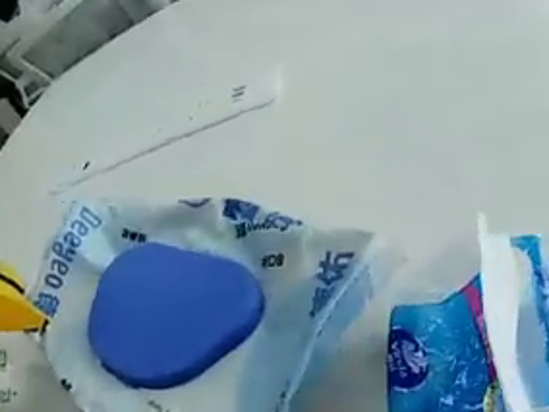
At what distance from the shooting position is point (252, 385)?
17.0 centimetres

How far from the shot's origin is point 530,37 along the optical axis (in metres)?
0.27

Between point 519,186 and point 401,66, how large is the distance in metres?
0.15

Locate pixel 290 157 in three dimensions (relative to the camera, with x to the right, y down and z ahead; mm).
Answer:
(12, -35, 293)

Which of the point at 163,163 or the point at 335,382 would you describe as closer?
the point at 335,382

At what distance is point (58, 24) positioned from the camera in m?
0.92

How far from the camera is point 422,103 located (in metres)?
0.27

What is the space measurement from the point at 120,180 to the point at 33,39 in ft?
2.84

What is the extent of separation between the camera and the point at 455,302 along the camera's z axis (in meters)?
0.14

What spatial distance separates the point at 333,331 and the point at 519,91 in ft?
0.67

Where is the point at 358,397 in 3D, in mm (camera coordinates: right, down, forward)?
(38, 84, 164)

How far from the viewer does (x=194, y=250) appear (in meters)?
0.23

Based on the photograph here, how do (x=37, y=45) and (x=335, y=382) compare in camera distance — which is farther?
(x=37, y=45)

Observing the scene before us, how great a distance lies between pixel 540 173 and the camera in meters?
0.19

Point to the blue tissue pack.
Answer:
(530, 389)

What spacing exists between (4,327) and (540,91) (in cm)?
37.3

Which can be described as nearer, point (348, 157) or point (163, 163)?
point (348, 157)

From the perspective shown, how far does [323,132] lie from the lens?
0.29 m
